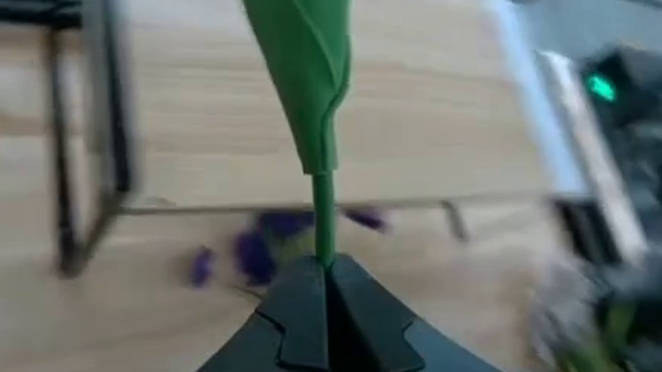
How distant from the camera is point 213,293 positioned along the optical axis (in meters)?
0.38

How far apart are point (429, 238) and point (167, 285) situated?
284 mm

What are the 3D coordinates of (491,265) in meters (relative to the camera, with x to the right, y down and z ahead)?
(0.176, 0.089, 0.571)

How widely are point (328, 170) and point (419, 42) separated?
313 mm

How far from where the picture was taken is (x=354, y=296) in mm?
83

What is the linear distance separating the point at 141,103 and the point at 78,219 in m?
0.15

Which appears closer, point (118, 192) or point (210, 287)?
point (118, 192)

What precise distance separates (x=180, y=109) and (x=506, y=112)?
0.919ft

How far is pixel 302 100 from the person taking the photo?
3.88 inches

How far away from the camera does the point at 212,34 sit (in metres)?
0.28

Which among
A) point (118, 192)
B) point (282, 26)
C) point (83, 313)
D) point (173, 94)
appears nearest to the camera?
point (282, 26)

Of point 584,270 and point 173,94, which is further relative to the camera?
point 584,270

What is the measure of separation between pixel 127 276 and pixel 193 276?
0.163ft

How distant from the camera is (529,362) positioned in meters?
0.55

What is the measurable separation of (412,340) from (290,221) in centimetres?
32.7

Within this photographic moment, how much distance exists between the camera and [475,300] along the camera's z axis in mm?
538

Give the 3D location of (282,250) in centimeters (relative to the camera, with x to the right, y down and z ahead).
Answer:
(-4.0, 5.2, 39.5)

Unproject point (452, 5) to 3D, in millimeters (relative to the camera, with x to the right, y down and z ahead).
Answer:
(102, -153, 434)

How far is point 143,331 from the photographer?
34.0 cm

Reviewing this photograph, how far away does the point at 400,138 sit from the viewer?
33.9 centimetres

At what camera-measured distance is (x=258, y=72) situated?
0.29 m

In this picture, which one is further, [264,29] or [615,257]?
[615,257]

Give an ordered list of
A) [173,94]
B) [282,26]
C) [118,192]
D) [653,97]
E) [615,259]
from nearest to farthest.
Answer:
1. [282,26]
2. [118,192]
3. [173,94]
4. [615,259]
5. [653,97]
